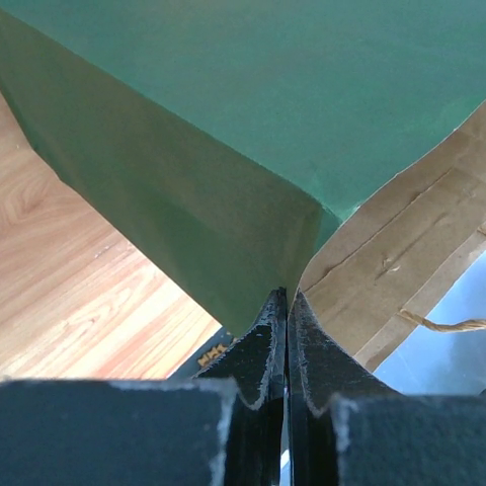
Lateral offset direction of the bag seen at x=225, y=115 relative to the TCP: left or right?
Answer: left
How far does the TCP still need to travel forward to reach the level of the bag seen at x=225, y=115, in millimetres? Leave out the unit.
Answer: 27
